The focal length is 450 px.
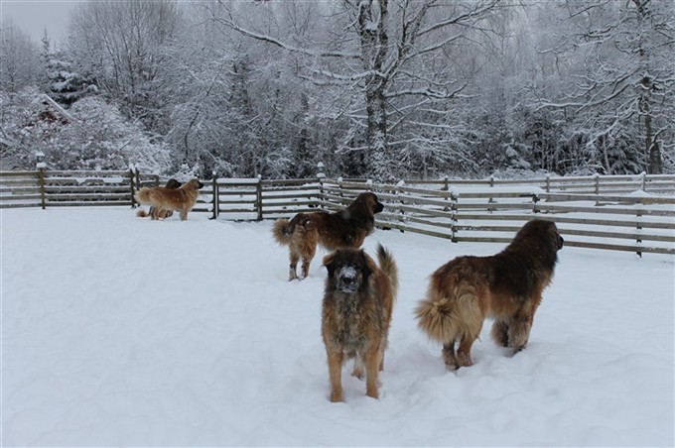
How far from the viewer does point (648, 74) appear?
19.4 m

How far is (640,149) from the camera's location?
32.3 meters

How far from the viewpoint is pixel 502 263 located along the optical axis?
4.52 metres

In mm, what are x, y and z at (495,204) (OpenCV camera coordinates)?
(4070, -498, 11500)

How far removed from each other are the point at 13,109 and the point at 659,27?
28.9 meters

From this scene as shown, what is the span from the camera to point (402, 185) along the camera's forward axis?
46.2 ft

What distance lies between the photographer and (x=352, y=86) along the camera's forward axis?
15.7 metres

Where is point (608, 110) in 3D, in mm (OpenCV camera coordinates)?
(14404, -6030, 23734)

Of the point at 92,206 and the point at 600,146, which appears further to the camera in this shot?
the point at 600,146

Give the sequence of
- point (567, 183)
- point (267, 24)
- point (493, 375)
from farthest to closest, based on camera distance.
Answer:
point (267, 24) → point (567, 183) → point (493, 375)

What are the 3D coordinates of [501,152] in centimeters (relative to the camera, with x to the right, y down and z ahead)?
(1350, -591, 3675)

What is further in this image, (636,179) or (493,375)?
(636,179)

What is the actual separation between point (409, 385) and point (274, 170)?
26700 mm

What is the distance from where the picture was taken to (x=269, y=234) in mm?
13867

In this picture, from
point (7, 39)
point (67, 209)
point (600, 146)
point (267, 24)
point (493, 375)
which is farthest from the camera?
point (7, 39)

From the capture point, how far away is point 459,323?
4102 millimetres

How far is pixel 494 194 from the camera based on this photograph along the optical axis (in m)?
11.5

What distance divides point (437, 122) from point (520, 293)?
72.9ft

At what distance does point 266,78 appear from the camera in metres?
22.9

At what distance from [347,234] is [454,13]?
11223 mm

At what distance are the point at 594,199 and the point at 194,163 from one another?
2397cm

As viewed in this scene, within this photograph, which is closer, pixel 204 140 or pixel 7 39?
pixel 204 140

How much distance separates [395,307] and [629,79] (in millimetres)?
20361
